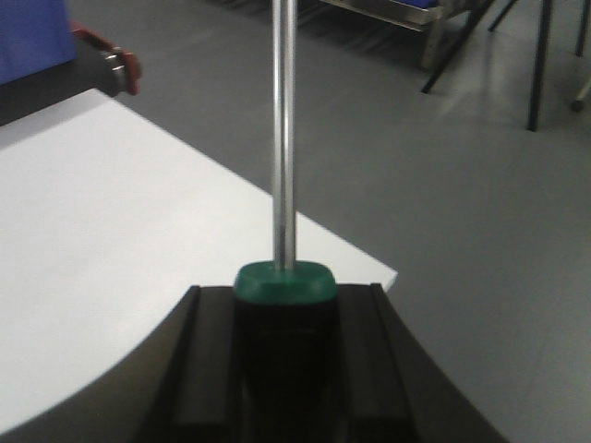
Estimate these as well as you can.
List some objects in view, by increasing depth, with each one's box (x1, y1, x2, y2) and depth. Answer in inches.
1. blue box: [0, 0, 76, 84]; 31.9 in
2. red clamp: [70, 21, 141, 95]; 37.0 in

